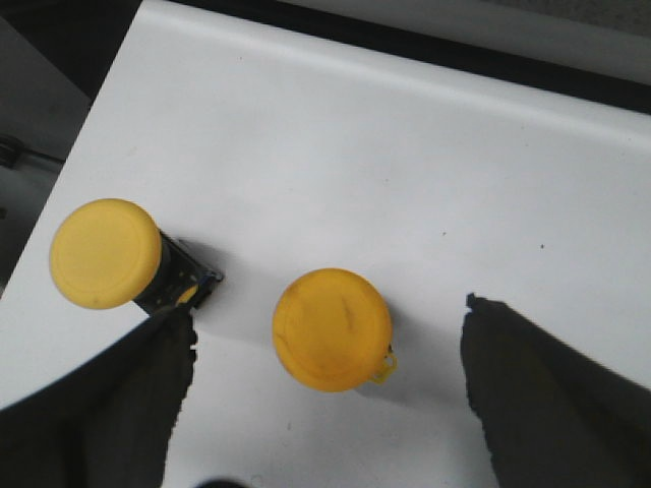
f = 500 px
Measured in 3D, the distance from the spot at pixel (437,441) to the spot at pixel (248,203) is 0.138 m.
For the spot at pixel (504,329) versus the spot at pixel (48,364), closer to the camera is the spot at pixel (504,329).
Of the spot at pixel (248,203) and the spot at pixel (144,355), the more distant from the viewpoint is the spot at pixel (248,203).
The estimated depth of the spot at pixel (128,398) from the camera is 0.084 m.
